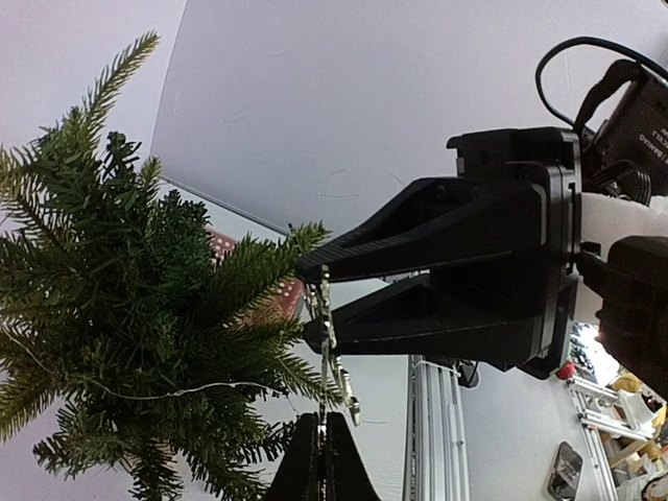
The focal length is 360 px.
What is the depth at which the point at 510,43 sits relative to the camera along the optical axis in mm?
572

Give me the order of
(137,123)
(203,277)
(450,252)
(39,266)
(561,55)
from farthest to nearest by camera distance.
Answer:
(137,123) > (561,55) > (203,277) > (39,266) > (450,252)

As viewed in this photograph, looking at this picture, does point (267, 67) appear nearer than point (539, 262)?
No

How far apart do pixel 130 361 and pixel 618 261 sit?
194mm

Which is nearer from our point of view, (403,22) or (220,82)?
(403,22)

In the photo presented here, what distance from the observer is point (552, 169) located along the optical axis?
99 millimetres

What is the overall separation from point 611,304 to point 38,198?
8.85 inches

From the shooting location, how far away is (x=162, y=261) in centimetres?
16.1

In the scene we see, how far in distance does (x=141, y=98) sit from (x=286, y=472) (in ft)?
2.643

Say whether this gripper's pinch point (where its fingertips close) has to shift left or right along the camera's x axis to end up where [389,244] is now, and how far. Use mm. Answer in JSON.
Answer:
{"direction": "right", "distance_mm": 19}

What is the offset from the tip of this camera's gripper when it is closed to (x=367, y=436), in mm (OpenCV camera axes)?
(67, 245, 399)

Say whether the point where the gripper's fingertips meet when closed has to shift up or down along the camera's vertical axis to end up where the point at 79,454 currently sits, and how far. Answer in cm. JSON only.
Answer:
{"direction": "down", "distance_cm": 6.5}

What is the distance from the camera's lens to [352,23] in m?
0.611

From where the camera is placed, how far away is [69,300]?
134 millimetres

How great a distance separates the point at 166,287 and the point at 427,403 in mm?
559

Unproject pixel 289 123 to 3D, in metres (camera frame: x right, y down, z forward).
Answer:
(-0.077, -0.263, 0.742)

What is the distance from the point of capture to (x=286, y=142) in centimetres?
76.6

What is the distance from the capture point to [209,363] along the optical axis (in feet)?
0.608

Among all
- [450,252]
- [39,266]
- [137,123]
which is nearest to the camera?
[450,252]

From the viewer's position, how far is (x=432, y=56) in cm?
62.1

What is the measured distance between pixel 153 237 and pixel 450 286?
14.3cm

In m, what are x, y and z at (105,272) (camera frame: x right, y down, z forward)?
(-0.104, 0.014, 0.146)

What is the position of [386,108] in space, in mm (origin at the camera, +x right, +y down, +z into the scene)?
(128, -283, 694)

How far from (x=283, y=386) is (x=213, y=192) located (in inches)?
29.07

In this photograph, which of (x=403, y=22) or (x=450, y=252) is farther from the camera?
(x=403, y=22)

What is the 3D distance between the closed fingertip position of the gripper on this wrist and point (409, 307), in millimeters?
64

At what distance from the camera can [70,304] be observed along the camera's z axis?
0.136 metres
